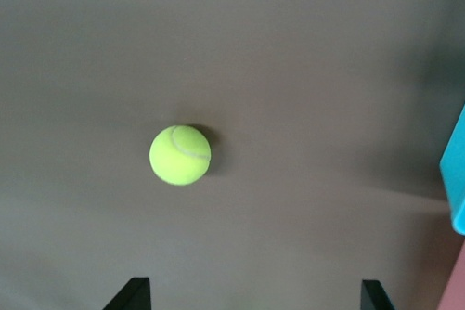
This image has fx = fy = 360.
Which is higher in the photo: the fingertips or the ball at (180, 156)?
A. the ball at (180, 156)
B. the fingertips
A
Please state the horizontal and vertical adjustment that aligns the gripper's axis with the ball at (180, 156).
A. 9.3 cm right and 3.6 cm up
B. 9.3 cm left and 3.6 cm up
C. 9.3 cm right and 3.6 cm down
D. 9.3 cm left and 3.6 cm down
B
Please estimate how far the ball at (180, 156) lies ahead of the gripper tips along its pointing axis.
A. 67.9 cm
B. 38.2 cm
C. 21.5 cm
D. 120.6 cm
C
